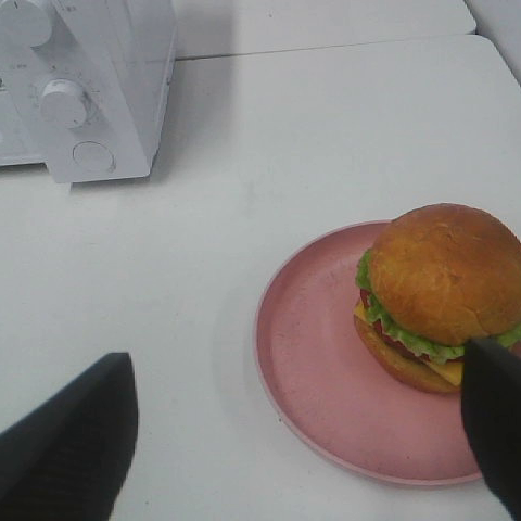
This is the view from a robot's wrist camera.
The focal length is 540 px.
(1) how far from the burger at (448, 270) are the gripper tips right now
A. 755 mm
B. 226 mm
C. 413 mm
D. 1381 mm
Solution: B
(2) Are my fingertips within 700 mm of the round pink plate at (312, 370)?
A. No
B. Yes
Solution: B
